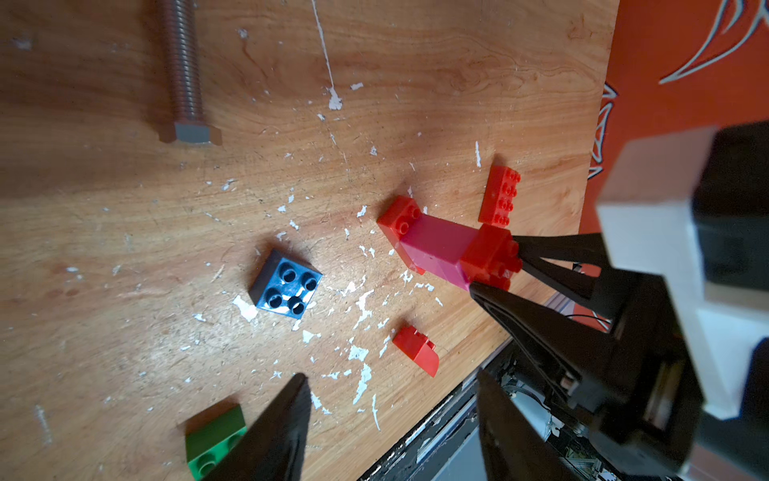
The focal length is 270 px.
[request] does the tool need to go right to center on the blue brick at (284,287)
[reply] no
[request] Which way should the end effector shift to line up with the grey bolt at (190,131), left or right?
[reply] left
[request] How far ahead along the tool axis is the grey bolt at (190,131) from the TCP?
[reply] 0.064 metres
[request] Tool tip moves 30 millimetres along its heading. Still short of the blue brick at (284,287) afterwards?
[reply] yes
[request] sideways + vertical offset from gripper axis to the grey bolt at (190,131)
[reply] left: 0.088 metres and up: 0.072 metres
